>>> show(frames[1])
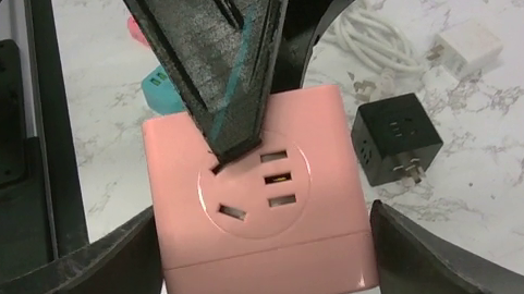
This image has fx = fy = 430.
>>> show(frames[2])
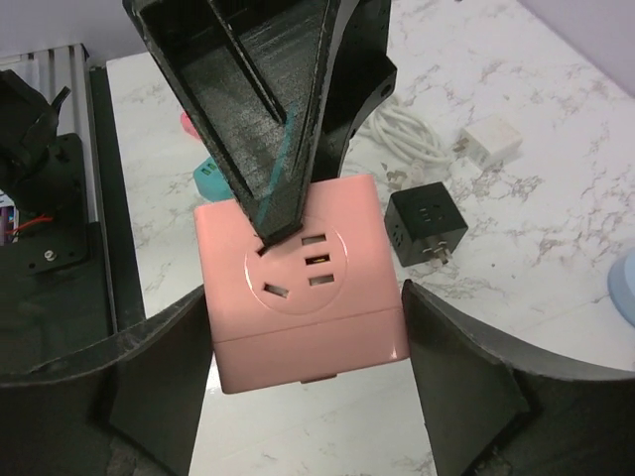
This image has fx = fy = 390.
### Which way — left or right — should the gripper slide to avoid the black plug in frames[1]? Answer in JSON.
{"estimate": "left"}

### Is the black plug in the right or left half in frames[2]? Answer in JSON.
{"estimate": "right"}

